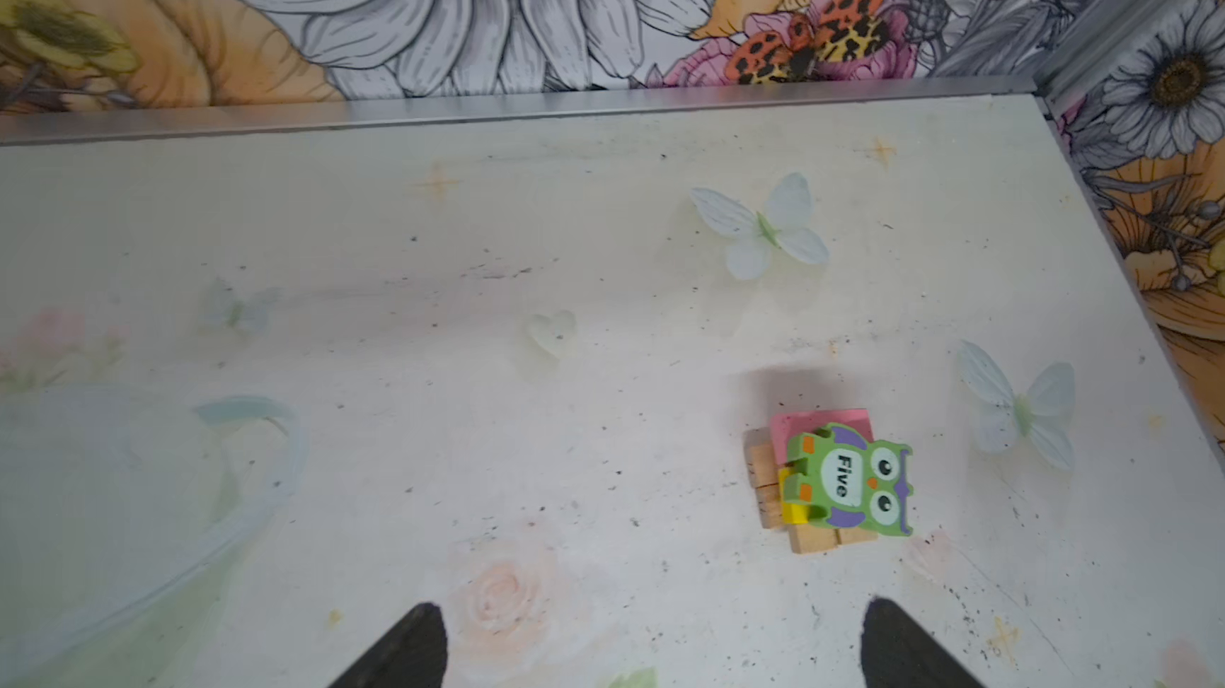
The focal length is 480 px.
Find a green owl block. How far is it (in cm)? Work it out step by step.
Position in the image: (846, 474)
Endpoints: (843, 527), (856, 432)
Span in the image = √((856 - 843)² + (527 - 432)²) = 96 px
Actual span ≈ 5.1 cm
Depth = focal length × actual span / span in the image = 480 × 5.1 / 96 = 25.5 cm
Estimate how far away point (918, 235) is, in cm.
41.0
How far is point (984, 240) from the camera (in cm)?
42.1
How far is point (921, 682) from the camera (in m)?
0.078
